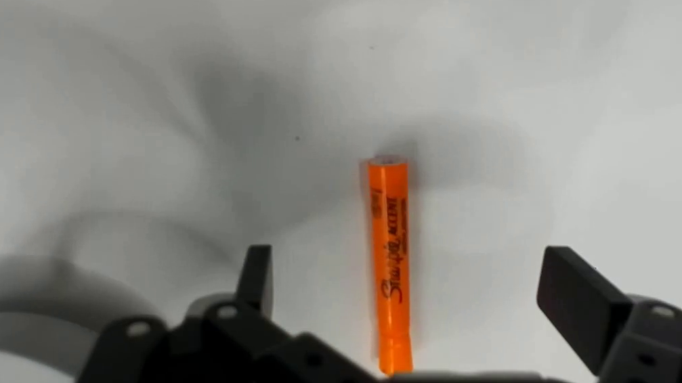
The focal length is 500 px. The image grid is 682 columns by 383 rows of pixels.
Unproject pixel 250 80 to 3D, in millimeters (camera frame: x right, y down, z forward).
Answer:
(-42, -50, 226)

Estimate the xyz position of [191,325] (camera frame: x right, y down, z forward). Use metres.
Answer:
(-0.036, 0.032, 0.115)

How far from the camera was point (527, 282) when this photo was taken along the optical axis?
0.898ft

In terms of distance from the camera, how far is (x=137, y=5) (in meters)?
0.211

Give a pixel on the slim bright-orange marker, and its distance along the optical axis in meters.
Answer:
(391, 260), 0.246 meters

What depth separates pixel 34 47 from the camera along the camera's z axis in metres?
0.211

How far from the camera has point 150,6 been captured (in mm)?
212

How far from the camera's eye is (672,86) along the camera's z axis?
0.812 ft

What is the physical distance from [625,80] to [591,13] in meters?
0.037

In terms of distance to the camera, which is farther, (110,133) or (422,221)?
(422,221)

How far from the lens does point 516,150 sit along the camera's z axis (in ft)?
0.819

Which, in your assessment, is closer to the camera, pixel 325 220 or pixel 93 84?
pixel 93 84

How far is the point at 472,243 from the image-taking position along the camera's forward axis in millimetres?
263

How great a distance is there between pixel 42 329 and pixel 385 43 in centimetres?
19.9

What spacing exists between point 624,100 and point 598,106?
1.2cm

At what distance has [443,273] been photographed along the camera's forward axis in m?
0.267

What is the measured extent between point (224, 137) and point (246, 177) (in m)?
0.022
